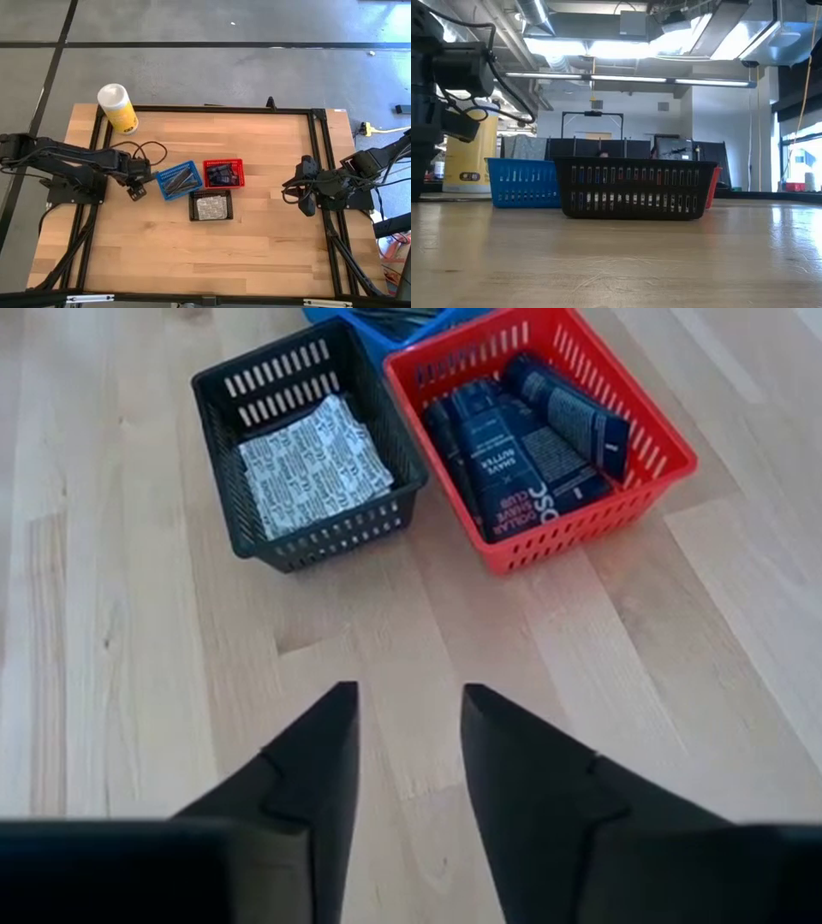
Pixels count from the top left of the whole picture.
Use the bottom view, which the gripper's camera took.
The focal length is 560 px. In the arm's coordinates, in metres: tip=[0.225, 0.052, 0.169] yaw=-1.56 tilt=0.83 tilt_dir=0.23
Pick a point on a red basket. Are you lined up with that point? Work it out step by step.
Red basket: pixel (547, 427)
Spot straight below the gripper: (473, 811)
Gap right in the image ≈ 0.062 m
Gap up in the image ≈ 0.214 m
Image right, in the arm's axes = (cos(yaw), sin(yaw)) = (cos(-1.56), sin(-1.56)) = (0.011, -1.000)
Image up, in the arm's axes = (-sin(yaw), cos(yaw)) = (1.000, 0.011)
Move = gap right × image right + gap up × image up = 0.062 × (0.011, -1.000) + 0.214 × (1.000, 0.011) = (0.215, -0.060) m
Goal = tip + move = (0.225, 0.052) + (0.215, -0.060) = (0.440, -0.008) m
Length of the move = √(0.215² + (-0.060)²) = 0.223 m
Lined up (within 0.02 m)? 0.223 ≥ 0.02, so no
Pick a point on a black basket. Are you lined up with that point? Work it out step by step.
Black basket: pixel (312, 453)
Spot straight below the gripper: (473, 811)
Gap right in the image ≈ -0.086 m
Gap up in the image ≈ 0.225 m
Image right, in the arm's axes = (cos(yaw), sin(yaw)) = (cos(-1.56), sin(-1.56)) = (0.011, -1.000)
Image up, in the arm's axes = (-sin(yaw), cos(yaw)) = (1.000, 0.011)
Move = gap right × image right + gap up × image up = -0.086 × (0.011, -1.000) + 0.225 × (1.000, 0.011) = (0.224, 0.088) m
Goal = tip + move = (0.225, 0.052) + (0.224, 0.088) = (0.449, 0.140) m
Length of the move = √(0.224² + 0.088²) = 0.241 m
Lined up (within 0.02 m)? 0.241 ≥ 0.02, so no
